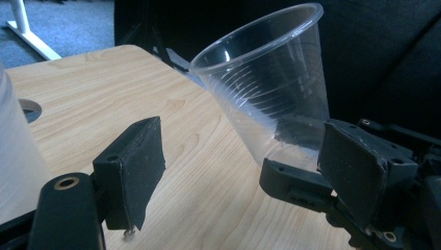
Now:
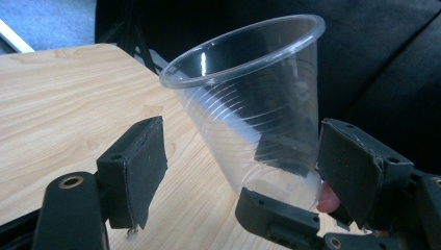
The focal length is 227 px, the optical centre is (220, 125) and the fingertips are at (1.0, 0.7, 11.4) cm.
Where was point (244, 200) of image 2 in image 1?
[266, 169]
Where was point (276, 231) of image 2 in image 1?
[295, 193]
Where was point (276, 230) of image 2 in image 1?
[295, 192]
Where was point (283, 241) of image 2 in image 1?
[301, 200]
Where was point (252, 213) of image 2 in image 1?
[274, 179]
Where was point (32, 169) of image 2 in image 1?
[77, 159]
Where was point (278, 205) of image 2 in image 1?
[296, 171]
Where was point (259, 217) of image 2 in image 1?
[280, 182]
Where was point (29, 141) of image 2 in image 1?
[71, 136]
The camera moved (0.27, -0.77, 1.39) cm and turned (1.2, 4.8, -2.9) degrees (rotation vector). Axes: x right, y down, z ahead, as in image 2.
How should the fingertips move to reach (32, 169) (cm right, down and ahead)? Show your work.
Same point in image 1: (77, 159)
Lens distortion: small, but the parallax is too slight for a reliable depth
Depth by eye ≈ 21.4 cm
Right of the camera ≈ -17.9 cm
Down from the camera ≈ 4.2 cm
From the fingertips = (right, down, depth) - fingertips = (-17.9, 4.2, 21.4) - (1.0, 0.7, 11.4) = (-18.9, 3.5, 10.0) cm
Between the fingers? no
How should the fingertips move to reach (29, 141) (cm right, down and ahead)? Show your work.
Same point in image 1: (71, 136)
Lens distortion: small, but the parallax is too slight for a reliable depth
Depth by eye ≈ 23.3 cm
Right of the camera ≈ -19.9 cm
Down from the camera ≈ 1.6 cm
From the fingertips = (right, down, depth) - fingertips = (-19.9, 1.6, 23.3) - (1.0, 0.7, 11.4) = (-20.9, 0.9, 11.9) cm
Between the fingers? no
